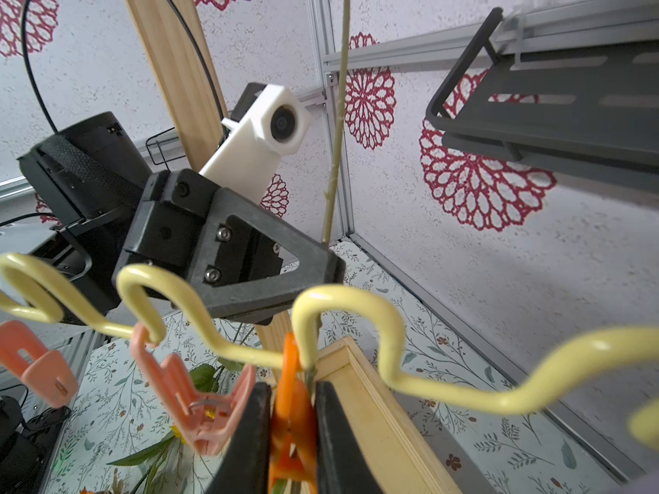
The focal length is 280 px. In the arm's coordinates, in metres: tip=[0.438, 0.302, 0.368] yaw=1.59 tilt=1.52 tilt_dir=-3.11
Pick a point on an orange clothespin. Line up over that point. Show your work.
Orange clothespin: pixel (291, 421)
Where the gripper would land: (293, 399)
Offset right in the image: about 0.002 m
Offset up in the image: about -0.014 m
Image right, in the arm's axes = (cos(yaw), sin(yaw)) = (cos(1.59), sin(1.59)) = (-0.019, 1.000)
Image up, in the arm's axes = (-sin(yaw), cos(yaw)) = (-1.000, -0.019)
Move = offset right * image right + offset up * image up = 0.002 * (-0.019, 1.000) + (-0.014) * (-1.000, -0.019) = (0.014, 0.002) m
New position = tip + move = (0.438, 0.302) + (0.014, 0.002) = (0.452, 0.304) m
Length of the move = sqrt(0.014^2 + 0.002^2) = 0.014 m
Already lined up (within 0.02 m)? 0.014 < 0.02, so yes
